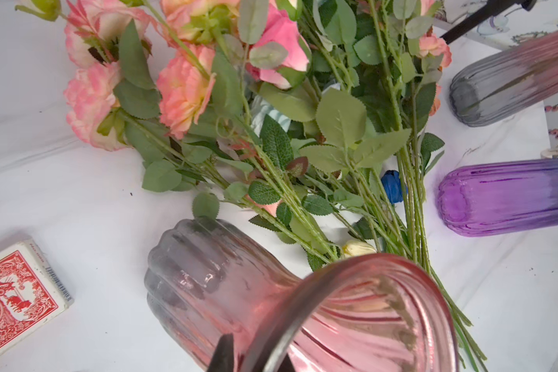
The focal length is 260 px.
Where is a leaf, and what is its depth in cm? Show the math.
Position in the image: (253, 3)
Edge pixels: (239, 9), (267, 11)
Size in the image = sqrt((267 - 239)**2 + (11 - 9)**2) = 28 px
Real size ~ 2.0 cm
Distance = focal length * real size / size in the image = 260 * 2.0 / 28 = 18.6 cm
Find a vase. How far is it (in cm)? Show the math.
Position in the image: (512, 79)
Edge pixels: (533, 39), (556, 92)
Size in the image = sqrt((556 - 533)**2 + (92 - 39)**2) = 58 px
Real size ~ 7.9 cm
Distance = focal length * real size / size in the image = 260 * 7.9 / 58 = 35.4 cm
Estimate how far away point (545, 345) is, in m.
0.486
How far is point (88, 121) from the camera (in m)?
0.210
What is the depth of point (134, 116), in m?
0.240
